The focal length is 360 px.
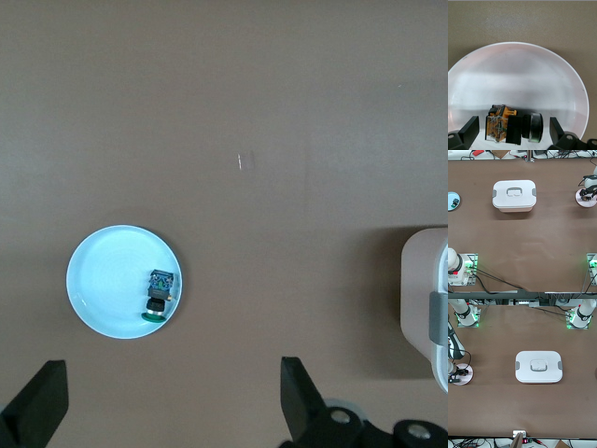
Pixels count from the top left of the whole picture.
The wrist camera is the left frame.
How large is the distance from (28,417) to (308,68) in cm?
58.3

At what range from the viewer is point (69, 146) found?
55.9 cm

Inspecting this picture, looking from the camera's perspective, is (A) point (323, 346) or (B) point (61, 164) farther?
(A) point (323, 346)

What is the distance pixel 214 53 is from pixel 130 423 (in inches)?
24.55

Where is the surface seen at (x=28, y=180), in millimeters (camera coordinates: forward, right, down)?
(560, -315, -70)

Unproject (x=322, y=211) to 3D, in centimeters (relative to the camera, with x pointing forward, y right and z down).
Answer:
(58.9, 15.6, -2.0)

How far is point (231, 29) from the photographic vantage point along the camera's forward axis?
56.0cm

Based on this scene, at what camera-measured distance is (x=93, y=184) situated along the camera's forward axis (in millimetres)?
566

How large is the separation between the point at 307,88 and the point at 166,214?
29.6 cm

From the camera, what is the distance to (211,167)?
574 mm

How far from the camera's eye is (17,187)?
1.837 feet

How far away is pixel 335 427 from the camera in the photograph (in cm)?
10.0

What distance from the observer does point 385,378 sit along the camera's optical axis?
0.617 metres

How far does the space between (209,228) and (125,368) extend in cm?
27.4

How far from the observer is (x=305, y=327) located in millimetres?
603
